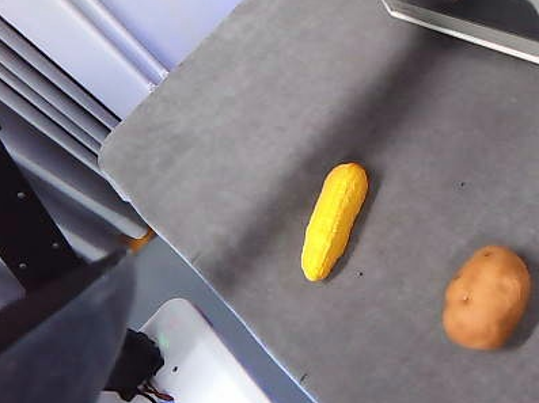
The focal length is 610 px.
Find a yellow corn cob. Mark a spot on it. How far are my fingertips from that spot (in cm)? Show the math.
Where the fingertips would meet: pixel (353, 264), depth: about 13.4 cm
Yellow corn cob: pixel (334, 220), depth: about 63.1 cm
Ahead = object depth - fingertip depth = 63.1 - 13.4 = 49.7 cm
Right of the fingertips: about -2.0 cm
Down from the fingertips: about 5.1 cm
Distance = sqrt(ahead^2 + right^2 + down^2) = sqrt(49.7^2 + (-2.0)^2 + 5.1^2) = 50.0 cm
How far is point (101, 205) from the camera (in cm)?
171.0
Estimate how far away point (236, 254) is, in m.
0.708
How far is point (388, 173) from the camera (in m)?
0.679
